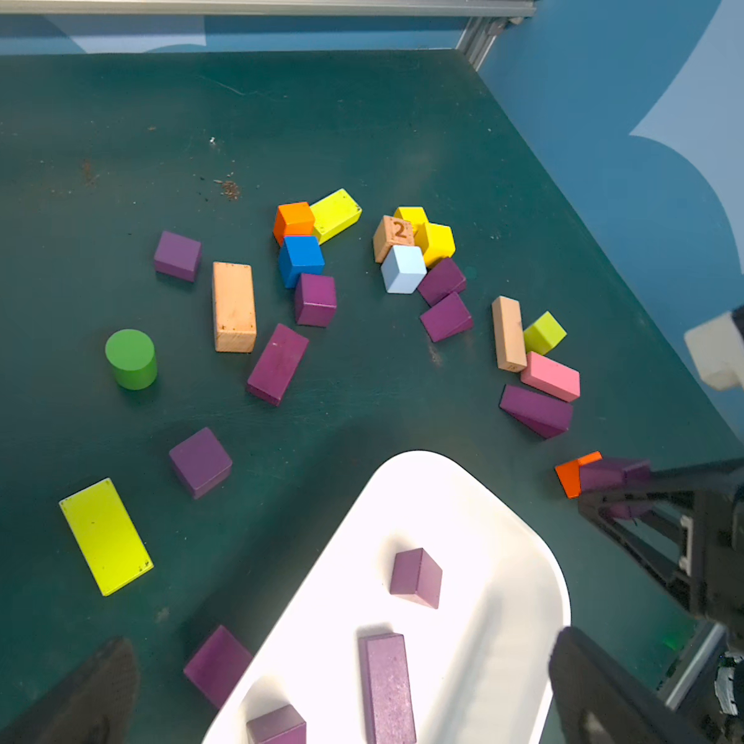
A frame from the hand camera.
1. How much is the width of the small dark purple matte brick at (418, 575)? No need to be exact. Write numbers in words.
thirty-six millimetres
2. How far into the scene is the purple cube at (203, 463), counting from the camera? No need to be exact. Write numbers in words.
two hundred sixty-five millimetres
